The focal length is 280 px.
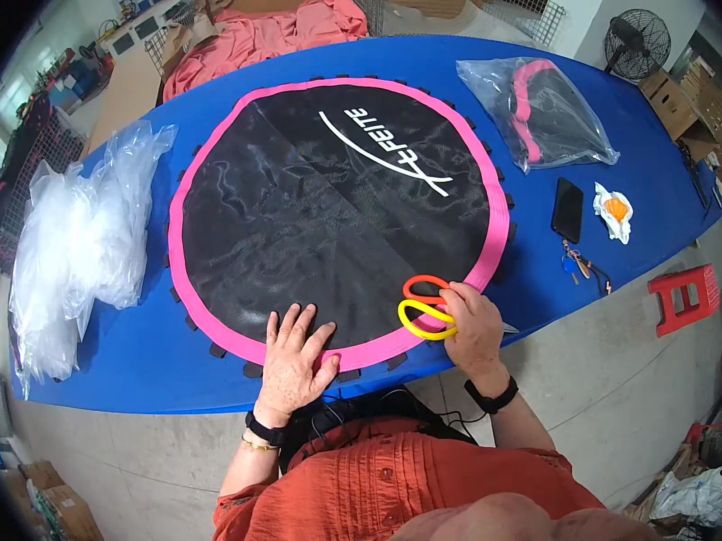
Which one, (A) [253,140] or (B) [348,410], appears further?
(A) [253,140]

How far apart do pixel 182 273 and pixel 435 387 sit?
1.017 m

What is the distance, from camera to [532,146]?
487 millimetres

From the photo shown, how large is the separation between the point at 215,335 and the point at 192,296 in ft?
0.315

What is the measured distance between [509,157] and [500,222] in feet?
0.682

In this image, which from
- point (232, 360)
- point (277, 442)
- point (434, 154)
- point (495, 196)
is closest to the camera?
point (277, 442)

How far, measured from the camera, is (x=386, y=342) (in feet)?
1.406

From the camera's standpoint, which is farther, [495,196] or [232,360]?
[495,196]

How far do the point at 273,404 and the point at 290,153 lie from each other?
491 mm

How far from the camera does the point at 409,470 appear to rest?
0.754 feet

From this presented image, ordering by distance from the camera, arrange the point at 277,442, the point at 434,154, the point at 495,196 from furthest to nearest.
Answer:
the point at 434,154
the point at 495,196
the point at 277,442

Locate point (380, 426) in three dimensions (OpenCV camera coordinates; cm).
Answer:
(3.1, 26.9, 42.8)

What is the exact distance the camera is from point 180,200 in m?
0.531

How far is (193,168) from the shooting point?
0.564 meters

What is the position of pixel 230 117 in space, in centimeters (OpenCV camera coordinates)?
(-35.2, -40.9, 60.2)

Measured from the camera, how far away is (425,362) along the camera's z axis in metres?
0.438

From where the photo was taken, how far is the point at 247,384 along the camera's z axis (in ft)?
1.394

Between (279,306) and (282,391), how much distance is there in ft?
0.480

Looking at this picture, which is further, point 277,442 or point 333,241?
point 333,241

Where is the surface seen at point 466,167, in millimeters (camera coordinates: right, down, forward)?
(216, -216, 520)

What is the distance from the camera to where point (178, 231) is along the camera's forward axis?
51.1 cm

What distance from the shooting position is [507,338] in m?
0.416

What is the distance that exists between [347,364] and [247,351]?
17.1 centimetres
